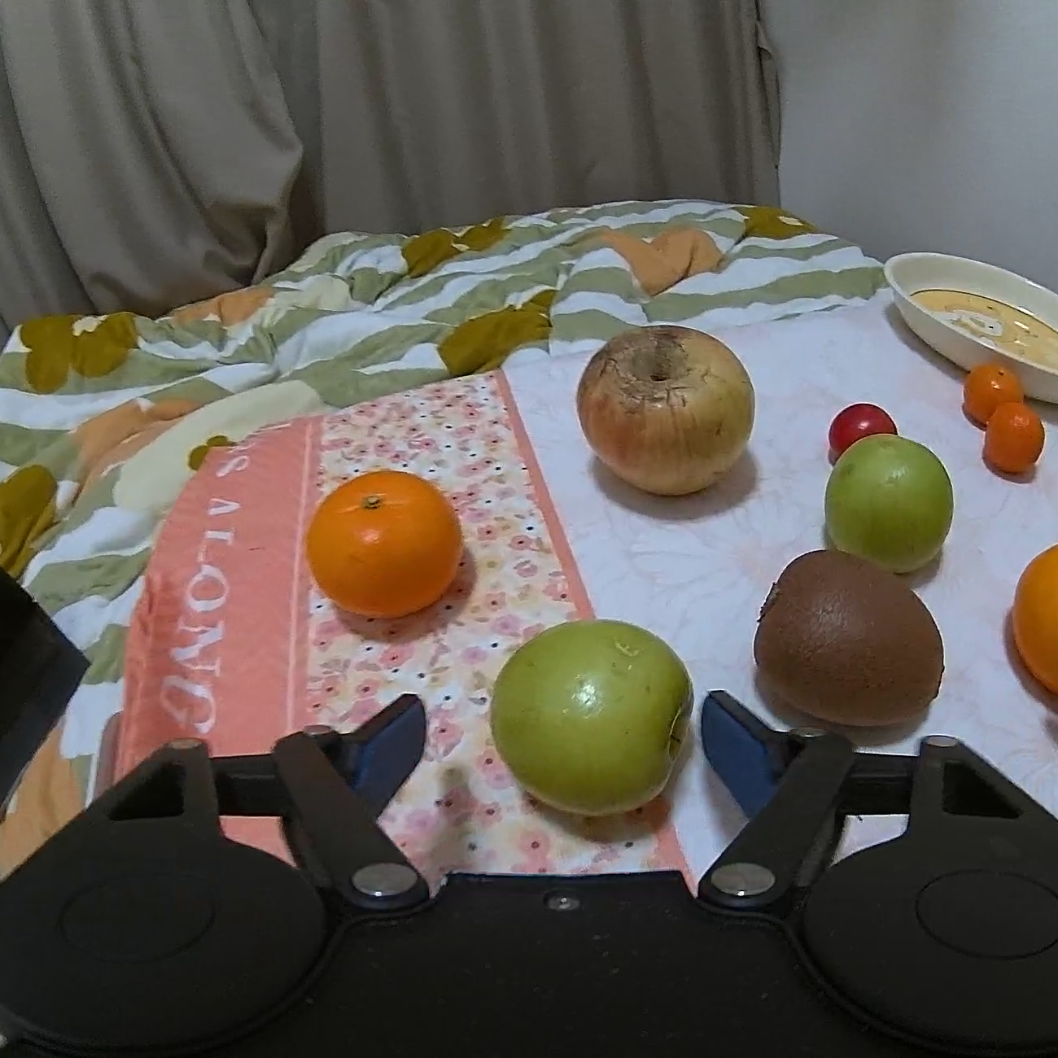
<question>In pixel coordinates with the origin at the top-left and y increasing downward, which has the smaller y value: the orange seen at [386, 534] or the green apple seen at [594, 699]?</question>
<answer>the orange</answer>
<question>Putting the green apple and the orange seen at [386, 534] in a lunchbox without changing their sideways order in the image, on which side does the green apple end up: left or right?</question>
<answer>right</answer>
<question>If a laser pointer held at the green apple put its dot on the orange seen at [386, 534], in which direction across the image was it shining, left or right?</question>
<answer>left</answer>
